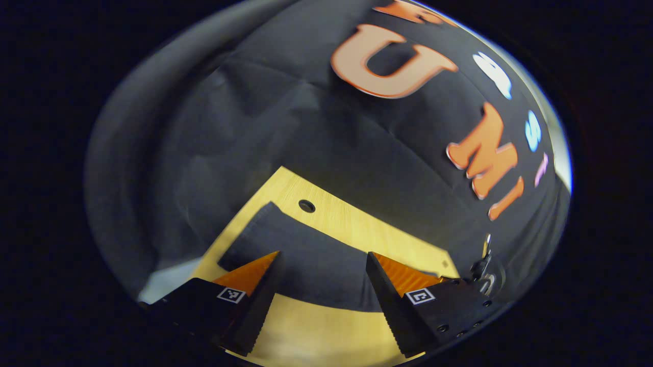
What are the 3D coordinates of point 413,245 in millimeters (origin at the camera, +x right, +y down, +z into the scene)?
(298, 227, 461)

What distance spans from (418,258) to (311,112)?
57.6 cm

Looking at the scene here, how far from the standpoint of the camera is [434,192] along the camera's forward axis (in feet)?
1.61

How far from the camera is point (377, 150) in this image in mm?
446

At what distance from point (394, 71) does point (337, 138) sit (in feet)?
0.93

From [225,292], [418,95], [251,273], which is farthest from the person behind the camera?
[418,95]

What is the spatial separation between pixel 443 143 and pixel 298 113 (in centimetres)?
44.2

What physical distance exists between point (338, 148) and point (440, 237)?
69.0cm

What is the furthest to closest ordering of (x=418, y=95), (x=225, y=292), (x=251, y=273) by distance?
(x=418, y=95), (x=251, y=273), (x=225, y=292)

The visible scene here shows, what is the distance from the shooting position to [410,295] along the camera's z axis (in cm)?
6.3

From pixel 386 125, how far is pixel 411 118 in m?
0.08

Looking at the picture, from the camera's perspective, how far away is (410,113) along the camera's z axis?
1.192 feet

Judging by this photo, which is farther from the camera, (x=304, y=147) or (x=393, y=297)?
(x=304, y=147)

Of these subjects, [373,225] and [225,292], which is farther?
[373,225]

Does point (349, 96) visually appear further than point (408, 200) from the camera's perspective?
No

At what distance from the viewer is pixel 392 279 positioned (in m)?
0.09

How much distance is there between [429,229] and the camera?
1.966 feet

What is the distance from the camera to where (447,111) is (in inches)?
12.78

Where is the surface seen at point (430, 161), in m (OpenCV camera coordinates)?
(0.328, -0.088, 0.429)

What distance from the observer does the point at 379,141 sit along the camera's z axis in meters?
0.43

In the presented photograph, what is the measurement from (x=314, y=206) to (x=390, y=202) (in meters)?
0.29

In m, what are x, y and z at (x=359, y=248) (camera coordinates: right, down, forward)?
(0.079, 0.162, 0.343)

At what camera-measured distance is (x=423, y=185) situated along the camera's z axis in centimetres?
48.4
